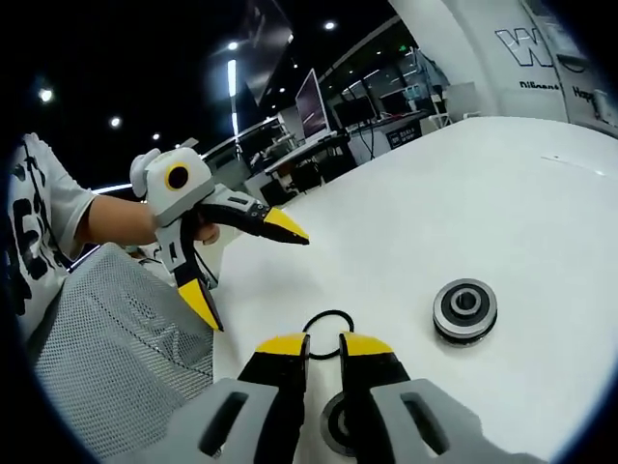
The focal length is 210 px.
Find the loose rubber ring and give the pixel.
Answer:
[328, 312]

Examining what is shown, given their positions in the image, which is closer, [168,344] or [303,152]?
[168,344]

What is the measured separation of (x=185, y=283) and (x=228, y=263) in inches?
9.28

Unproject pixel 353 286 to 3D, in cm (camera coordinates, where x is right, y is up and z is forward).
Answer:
(3.2, -4.2, 17.6)

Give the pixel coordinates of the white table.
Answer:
(502, 193)

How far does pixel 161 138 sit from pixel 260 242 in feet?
14.093

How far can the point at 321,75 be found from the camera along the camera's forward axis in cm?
354.3

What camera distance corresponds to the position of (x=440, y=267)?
0.145 metres

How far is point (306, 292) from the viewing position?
0.199 metres

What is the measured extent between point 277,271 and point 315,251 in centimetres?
5.5

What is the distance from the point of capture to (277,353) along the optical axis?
0.264 feet

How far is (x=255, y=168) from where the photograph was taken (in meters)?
3.484

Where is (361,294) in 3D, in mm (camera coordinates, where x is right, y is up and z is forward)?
(36, -46, 164)

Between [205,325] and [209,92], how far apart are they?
391.1 cm

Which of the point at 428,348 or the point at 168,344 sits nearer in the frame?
the point at 428,348

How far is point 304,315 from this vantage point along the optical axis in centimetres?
17.2

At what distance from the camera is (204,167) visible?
18.1cm

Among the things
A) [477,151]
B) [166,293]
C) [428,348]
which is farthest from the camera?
[477,151]

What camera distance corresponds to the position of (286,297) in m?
0.206
